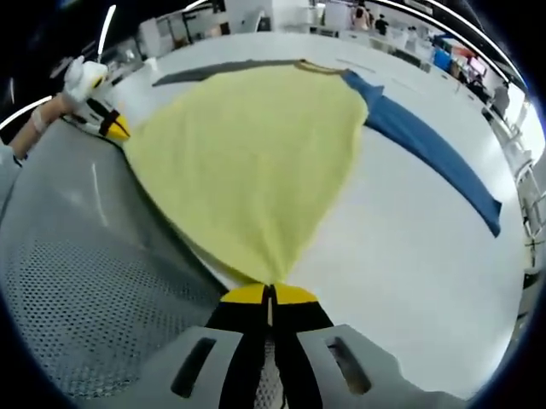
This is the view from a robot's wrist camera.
- the point at (369,213) depth (inches): 5.5
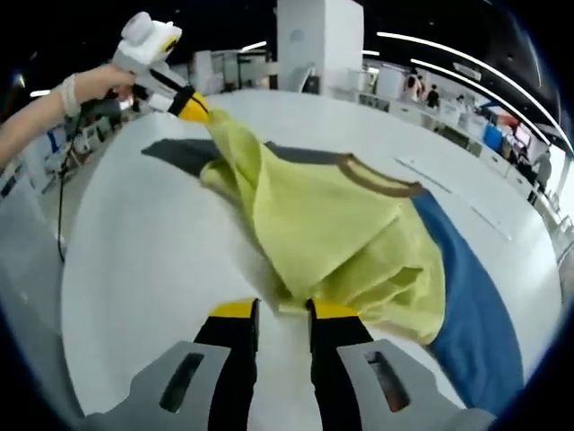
- the point at (434,229) depth (inches): 6.6
